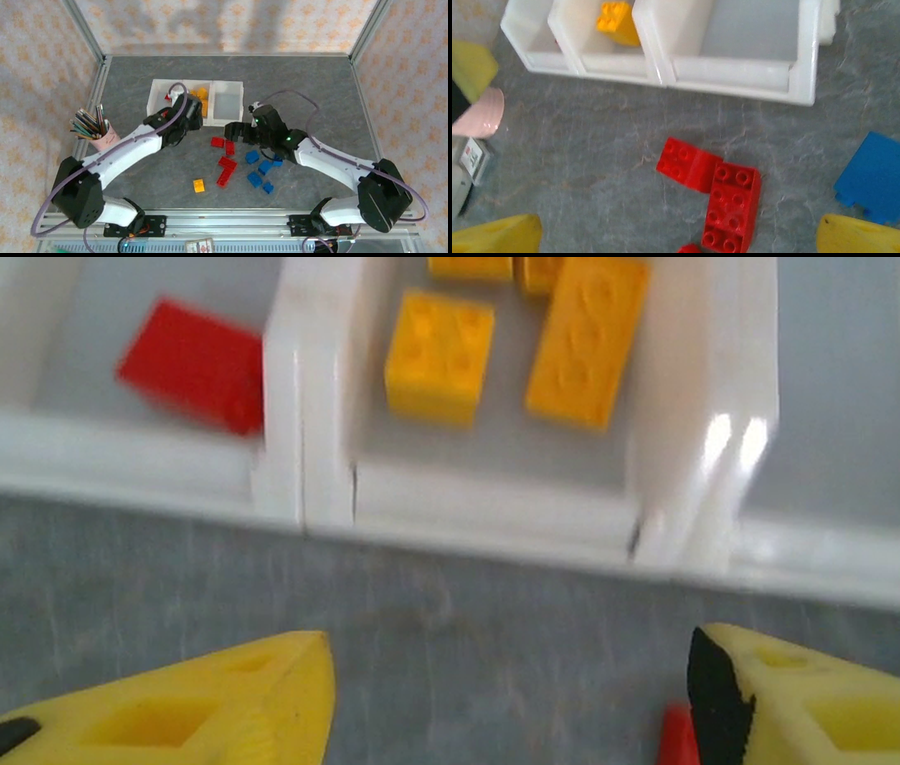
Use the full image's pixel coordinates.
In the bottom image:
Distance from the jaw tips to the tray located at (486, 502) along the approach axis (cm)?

Estimated 10.2 cm.

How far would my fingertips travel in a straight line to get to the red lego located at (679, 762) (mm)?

153 mm from the fingertips.

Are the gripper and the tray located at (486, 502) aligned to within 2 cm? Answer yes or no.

No

